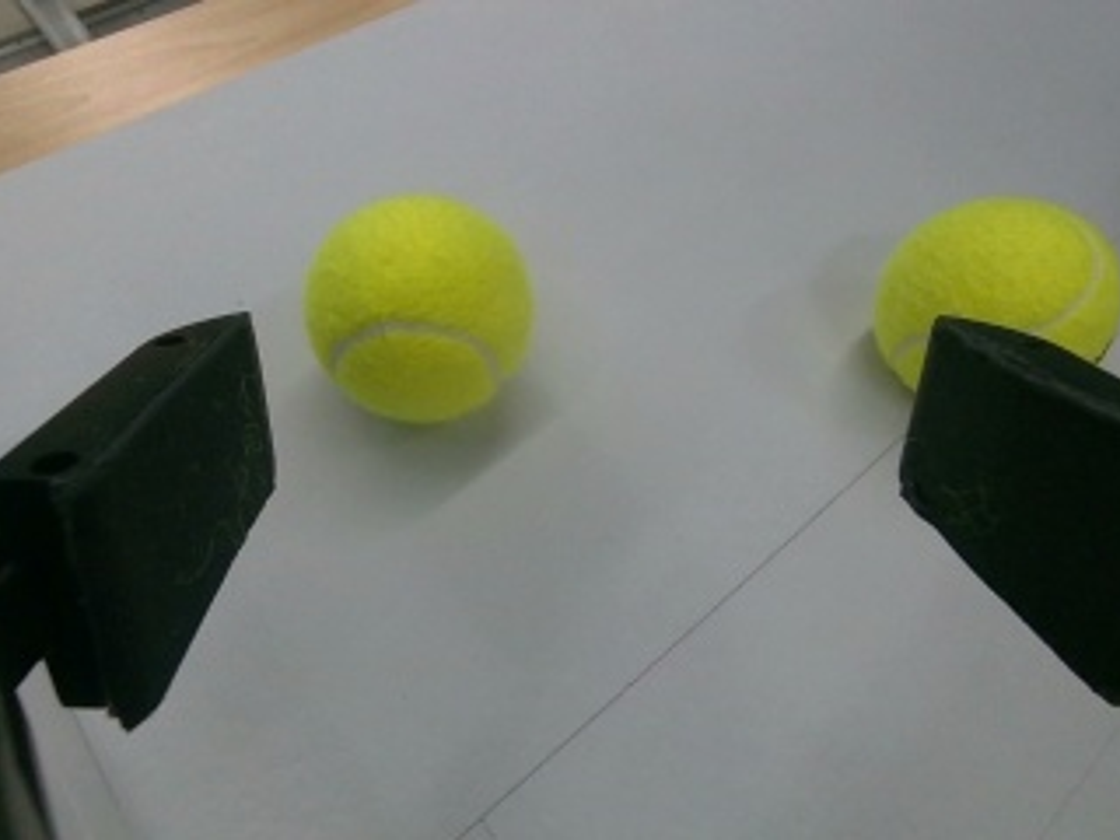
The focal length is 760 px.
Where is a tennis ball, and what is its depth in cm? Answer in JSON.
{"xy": [418, 309], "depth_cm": 19.5}
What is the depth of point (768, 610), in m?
0.215
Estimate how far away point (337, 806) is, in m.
0.183
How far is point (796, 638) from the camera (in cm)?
21.1
